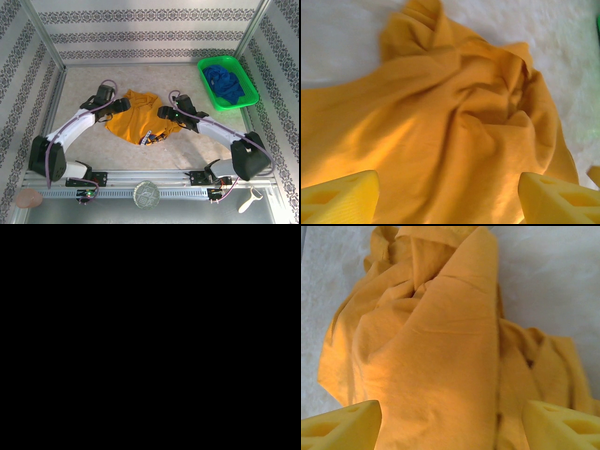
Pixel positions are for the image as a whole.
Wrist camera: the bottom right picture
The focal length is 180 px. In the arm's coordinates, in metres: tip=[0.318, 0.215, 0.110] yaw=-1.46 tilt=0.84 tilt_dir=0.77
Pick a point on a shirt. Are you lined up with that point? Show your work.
Shirt: at (441, 338)
Going straight down, the gripper lands at: (483, 400)
Gap right in the picture ≈ -0.026 m
Gap up in the picture ≈ 0.044 m
Picture right, in the arm's axes = (cos(yaw), sin(yaw)) = (cos(-1.46), sin(-1.46)) = (0.111, -0.994)
Picture up, in the arm's axes = (-sin(yaw), cos(yaw)) = (0.994, 0.111)
Move = gap right × picture right + gap up × picture up = -0.026 × (0.111, -0.994) + 0.044 × (0.994, 0.111) = (0.041, 0.031) m
Target = tip + move = (0.318, 0.215) + (0.041, 0.031) = (0.359, 0.246) m
Distance to move = √(0.041² + 0.031²) = 0.051 m
Lined up (within 0.02 m)? 0.051 ≥ 0.02, so no
